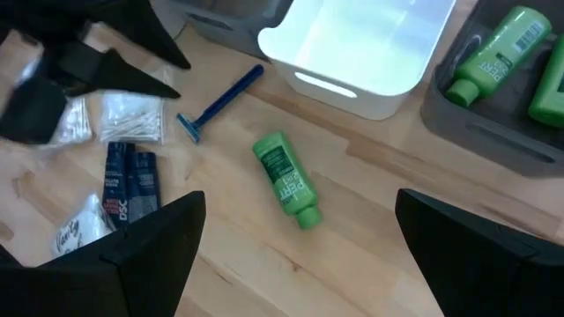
1. Tell me if the loose green bottle seen at (286, 179) is beyond 50 cm from the camera. True or false?
false
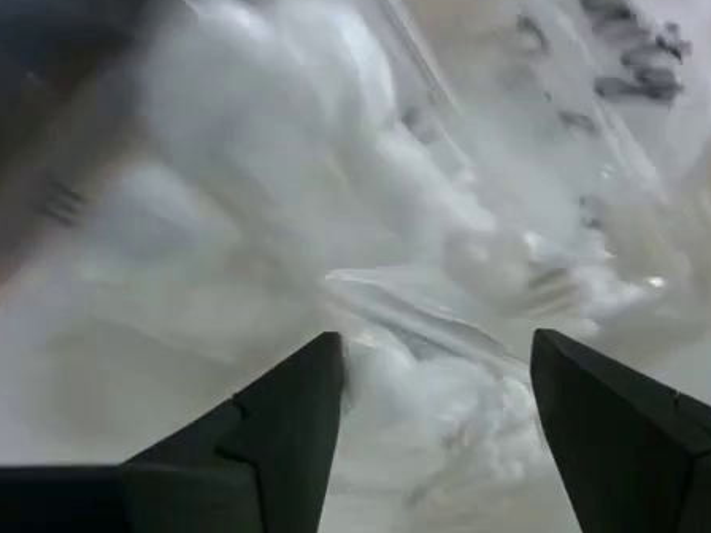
2. Tell me if the crinkly packet seen at (440, 313) is beyond 20 cm from the camera. True or false?
false
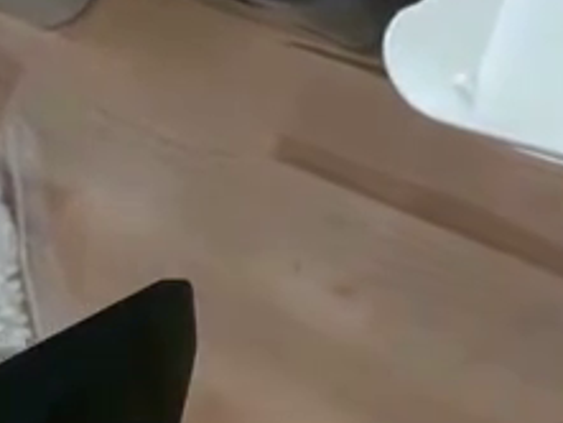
3. Tell me if point (419, 207) is beyond 20 cm from the camera. True or false?
true
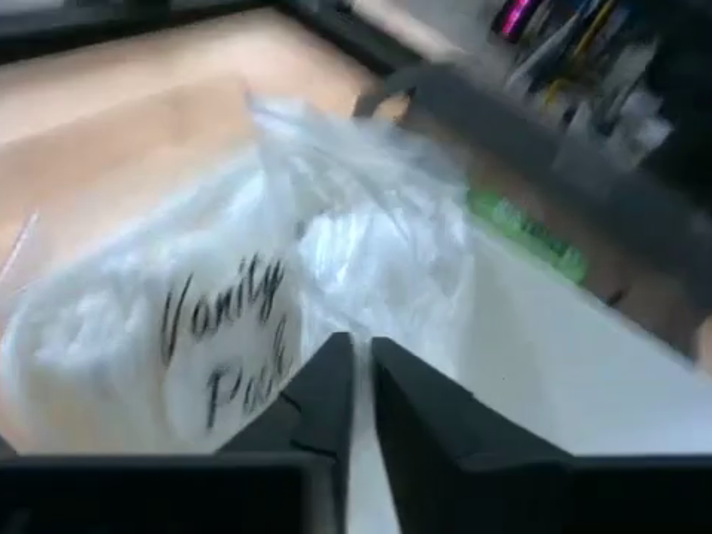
4. Tell me if the white packet seen at (209, 334) is beyond 9.3 cm from the camera. True or false?
true
